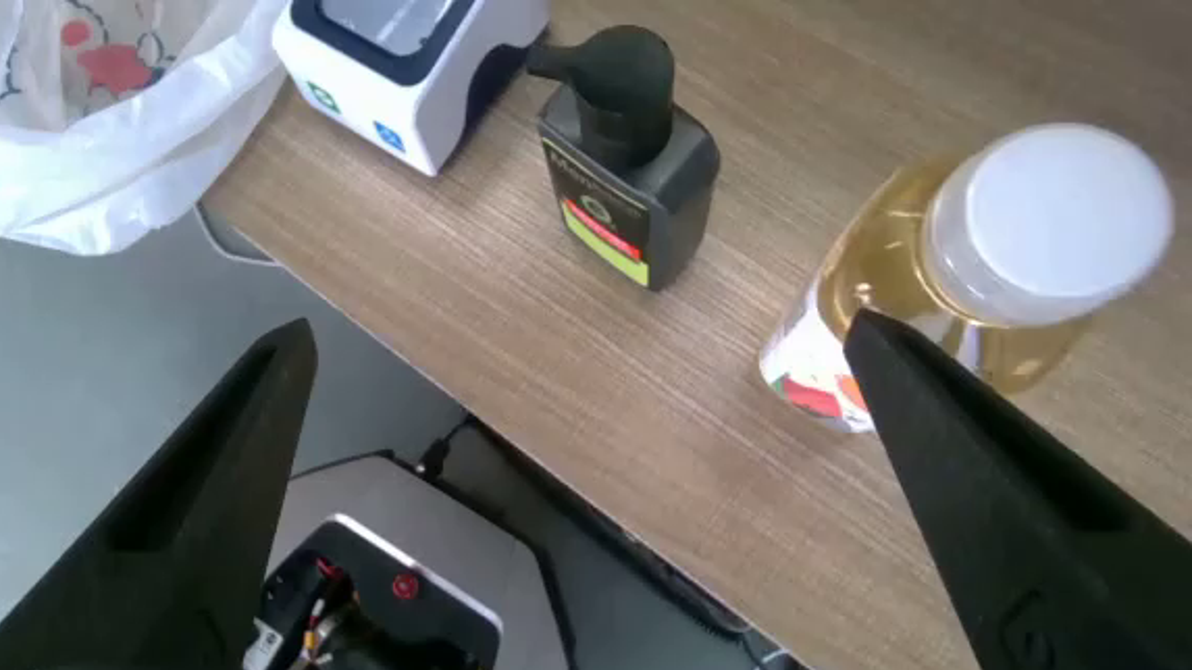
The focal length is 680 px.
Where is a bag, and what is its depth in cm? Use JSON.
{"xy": [148, 94], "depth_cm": 33.8}
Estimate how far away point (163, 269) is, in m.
1.215
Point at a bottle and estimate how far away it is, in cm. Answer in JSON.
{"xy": [995, 242], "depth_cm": 13.4}
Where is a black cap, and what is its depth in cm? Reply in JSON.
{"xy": [616, 69], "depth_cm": 21.0}
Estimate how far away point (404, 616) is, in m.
0.799
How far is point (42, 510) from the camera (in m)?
1.148
